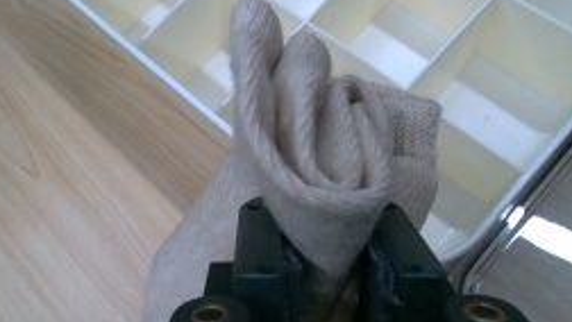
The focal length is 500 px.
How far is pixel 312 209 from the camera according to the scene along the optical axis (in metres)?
0.075

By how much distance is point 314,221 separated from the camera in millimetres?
76

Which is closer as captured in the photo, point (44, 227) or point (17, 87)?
point (44, 227)

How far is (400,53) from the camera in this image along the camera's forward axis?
0.269 m

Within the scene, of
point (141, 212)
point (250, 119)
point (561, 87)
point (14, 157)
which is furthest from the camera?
point (14, 157)

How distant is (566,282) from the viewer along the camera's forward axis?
21.9 centimetres

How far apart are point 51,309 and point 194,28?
166mm

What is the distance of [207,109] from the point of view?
188mm

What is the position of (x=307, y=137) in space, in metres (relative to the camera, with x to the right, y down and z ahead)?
(0.004, -0.004, 0.083)

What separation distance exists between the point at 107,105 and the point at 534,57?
0.229m

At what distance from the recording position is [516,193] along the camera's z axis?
0.550ft

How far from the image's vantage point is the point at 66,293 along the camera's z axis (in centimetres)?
25.4

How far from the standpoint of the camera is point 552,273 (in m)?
0.221

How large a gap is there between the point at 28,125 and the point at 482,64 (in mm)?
261

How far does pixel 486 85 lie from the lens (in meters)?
0.256

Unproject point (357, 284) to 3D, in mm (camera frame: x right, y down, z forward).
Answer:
(13, 22, 87)

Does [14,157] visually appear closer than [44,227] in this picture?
No

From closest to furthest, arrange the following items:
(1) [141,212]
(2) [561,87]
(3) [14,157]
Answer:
1. (2) [561,87]
2. (1) [141,212]
3. (3) [14,157]

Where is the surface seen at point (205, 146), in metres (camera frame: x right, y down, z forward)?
(-0.044, -0.008, 0.273)

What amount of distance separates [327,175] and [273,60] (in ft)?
0.076

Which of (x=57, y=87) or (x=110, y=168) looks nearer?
(x=110, y=168)

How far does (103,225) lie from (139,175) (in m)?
0.034

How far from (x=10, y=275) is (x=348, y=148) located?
250 mm
